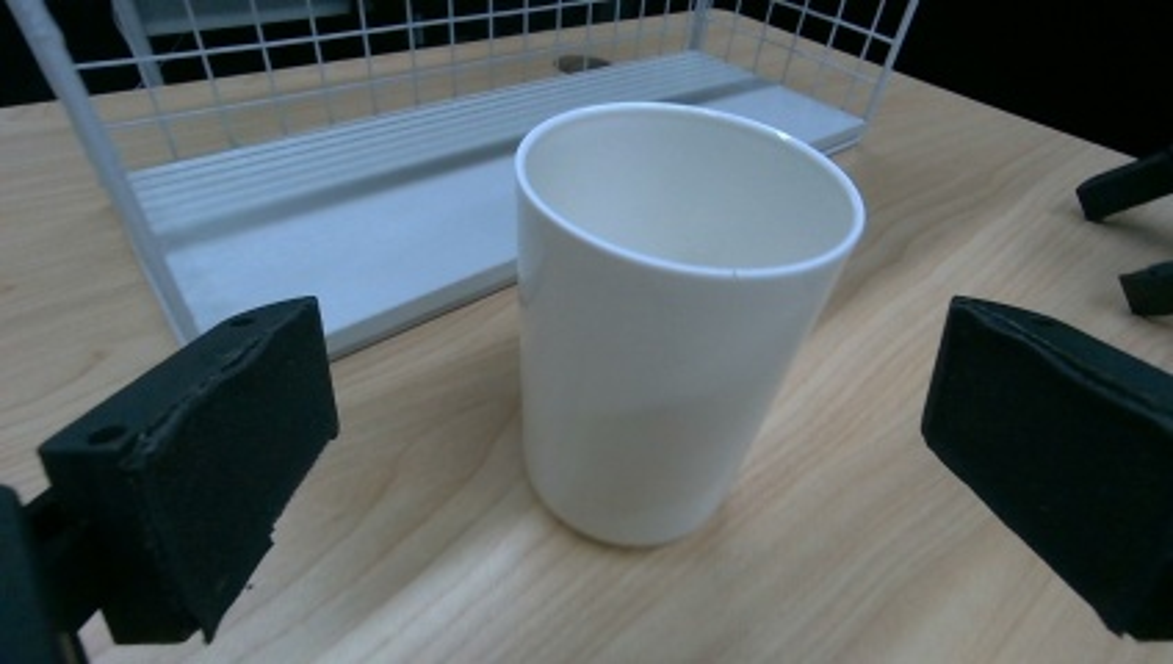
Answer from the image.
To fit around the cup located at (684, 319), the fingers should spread 6 cm.
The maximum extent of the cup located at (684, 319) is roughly 12 cm.
